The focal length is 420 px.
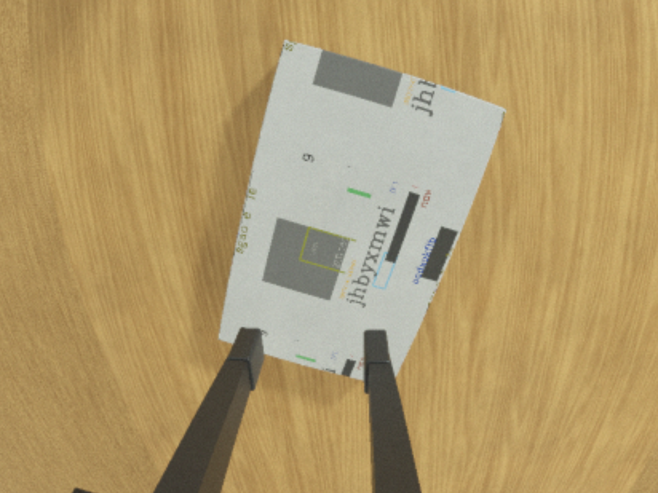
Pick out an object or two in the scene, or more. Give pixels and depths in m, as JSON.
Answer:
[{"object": "box", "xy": [352, 208], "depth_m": 0.252}]

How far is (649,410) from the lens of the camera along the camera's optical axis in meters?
0.358

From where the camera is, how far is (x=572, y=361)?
0.333m

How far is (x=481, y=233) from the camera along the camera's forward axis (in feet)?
0.956

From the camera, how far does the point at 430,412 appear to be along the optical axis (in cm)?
36.6

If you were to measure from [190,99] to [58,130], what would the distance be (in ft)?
0.417

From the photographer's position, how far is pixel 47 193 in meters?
1.187

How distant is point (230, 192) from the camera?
296mm

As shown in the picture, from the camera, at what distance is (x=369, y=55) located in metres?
0.249

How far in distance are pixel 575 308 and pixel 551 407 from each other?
0.117m

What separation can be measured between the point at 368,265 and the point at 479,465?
0.294 metres

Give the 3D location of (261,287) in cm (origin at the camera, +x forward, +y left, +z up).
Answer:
(28.0, 4.5, -2.8)

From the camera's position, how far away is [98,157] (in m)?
0.294

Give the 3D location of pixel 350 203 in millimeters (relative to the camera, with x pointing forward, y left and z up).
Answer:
(251, -13, 26)

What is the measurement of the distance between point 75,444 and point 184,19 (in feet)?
7.420
